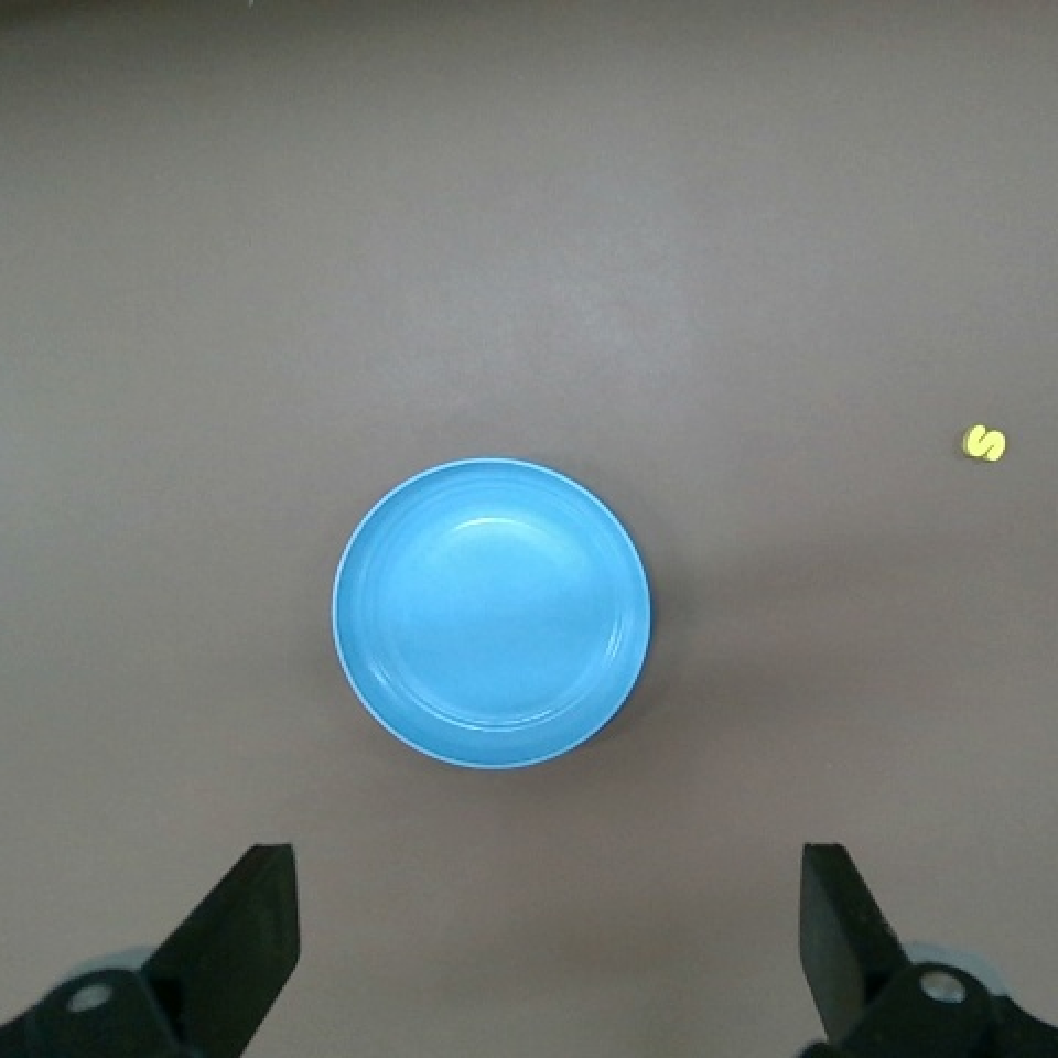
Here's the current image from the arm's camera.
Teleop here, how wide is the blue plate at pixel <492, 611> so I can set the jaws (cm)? Around 19.9 cm across.
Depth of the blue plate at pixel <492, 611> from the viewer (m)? The blue plate at pixel <492, 611> sits about 0.549 m away.
